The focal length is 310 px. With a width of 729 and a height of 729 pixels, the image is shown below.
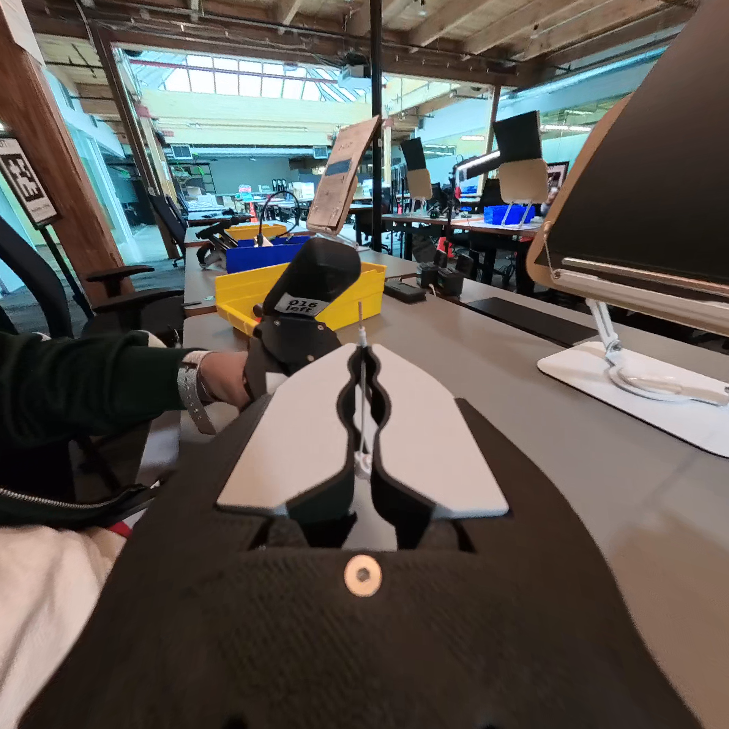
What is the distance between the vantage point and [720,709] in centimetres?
15.9

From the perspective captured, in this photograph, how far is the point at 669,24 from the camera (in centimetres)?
449.1

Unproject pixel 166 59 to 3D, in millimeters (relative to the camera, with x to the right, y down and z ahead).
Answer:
(-3059, -4722, 4734)

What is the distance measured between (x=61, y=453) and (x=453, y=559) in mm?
492

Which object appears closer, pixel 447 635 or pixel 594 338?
pixel 447 635

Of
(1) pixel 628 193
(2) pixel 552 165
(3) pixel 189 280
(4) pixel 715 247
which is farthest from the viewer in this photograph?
(2) pixel 552 165

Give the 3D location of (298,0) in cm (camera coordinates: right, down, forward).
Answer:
(-84.8, -466.1, 391.3)

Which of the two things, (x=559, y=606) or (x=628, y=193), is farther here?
(x=628, y=193)

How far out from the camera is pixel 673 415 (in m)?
0.35

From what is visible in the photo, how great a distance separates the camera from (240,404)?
0.29 metres

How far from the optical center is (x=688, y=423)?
33.9cm

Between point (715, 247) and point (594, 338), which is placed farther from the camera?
point (594, 338)

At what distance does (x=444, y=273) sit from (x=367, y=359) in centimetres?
71.8

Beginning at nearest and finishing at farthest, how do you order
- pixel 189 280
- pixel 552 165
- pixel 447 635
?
pixel 447 635
pixel 189 280
pixel 552 165

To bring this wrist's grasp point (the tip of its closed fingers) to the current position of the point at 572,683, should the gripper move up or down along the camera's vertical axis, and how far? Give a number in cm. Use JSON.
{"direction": "down", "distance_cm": 4.9}

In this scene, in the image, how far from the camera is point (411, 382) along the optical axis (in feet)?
0.34

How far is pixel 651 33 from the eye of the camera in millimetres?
4703

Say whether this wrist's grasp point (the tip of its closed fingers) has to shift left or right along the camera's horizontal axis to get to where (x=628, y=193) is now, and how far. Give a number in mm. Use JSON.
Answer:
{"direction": "right", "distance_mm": 290}

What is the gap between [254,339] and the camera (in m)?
0.24

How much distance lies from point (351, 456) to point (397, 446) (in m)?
0.01

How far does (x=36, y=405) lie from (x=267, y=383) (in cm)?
22.8

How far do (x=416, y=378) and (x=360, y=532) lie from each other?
19.7 centimetres

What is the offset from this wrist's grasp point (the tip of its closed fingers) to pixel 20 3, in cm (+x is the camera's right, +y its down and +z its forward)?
(-137.7, -143.8, 107.8)

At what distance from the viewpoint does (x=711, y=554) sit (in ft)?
0.74

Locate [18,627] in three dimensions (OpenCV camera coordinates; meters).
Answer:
(-0.205, 0.156, 0.181)

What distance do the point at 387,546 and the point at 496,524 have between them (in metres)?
0.21

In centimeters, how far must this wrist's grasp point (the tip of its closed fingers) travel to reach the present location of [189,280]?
105.9
